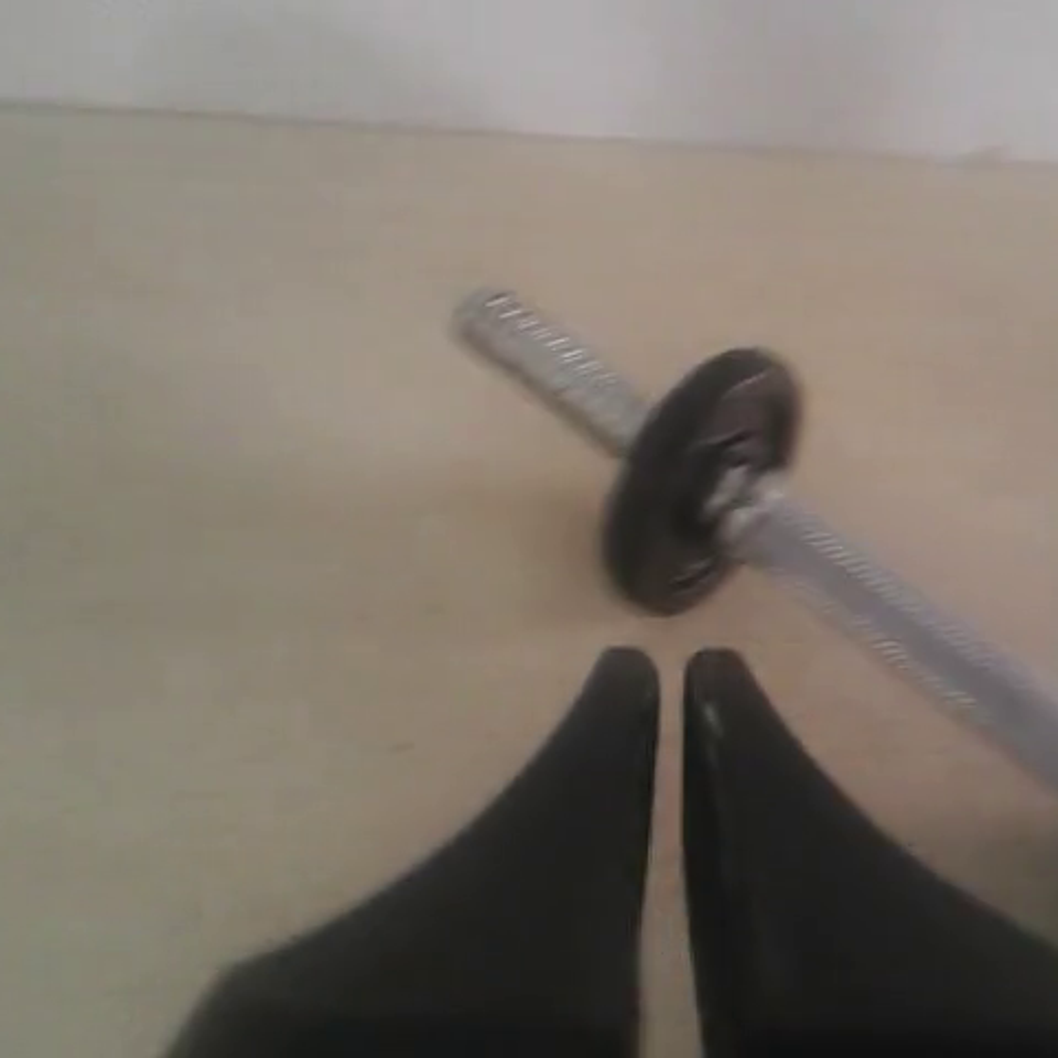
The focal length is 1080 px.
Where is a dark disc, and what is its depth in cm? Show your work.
Pixel: (728, 419)
Edge pixels: (629, 598), (767, 352)
Apparent span = √((767 - 629)² + (598 - 352)²) = 282 px
Physical span ≈ 7.9 cm
Distance = focal length · physical span / apparent span = 1080 · 7.9 / 282 = 30.3 cm
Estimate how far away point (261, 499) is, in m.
0.358
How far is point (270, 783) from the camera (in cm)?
30.5
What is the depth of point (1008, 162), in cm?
54.2
